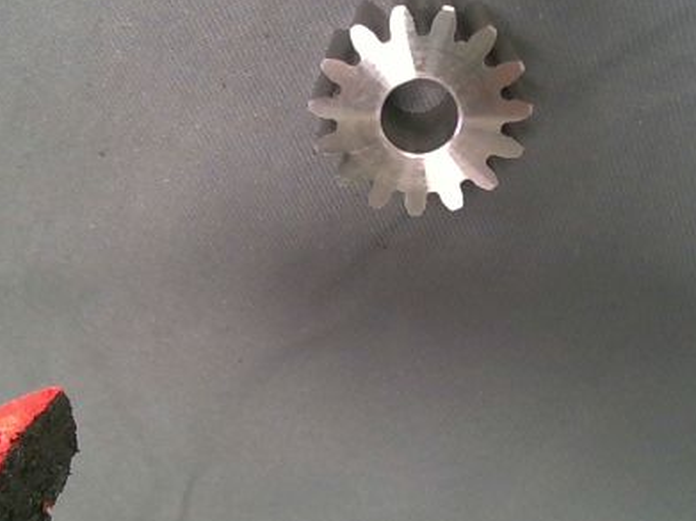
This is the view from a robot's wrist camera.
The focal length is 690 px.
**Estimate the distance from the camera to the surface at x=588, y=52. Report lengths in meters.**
0.145 m

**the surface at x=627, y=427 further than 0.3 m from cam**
Nope

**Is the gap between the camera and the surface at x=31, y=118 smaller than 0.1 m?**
Nope

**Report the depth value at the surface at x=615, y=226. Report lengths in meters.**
0.164 m

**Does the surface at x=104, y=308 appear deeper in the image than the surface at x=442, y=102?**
Yep

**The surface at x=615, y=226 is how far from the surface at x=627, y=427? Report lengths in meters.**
0.066 m

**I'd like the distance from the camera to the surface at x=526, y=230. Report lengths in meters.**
0.166 m

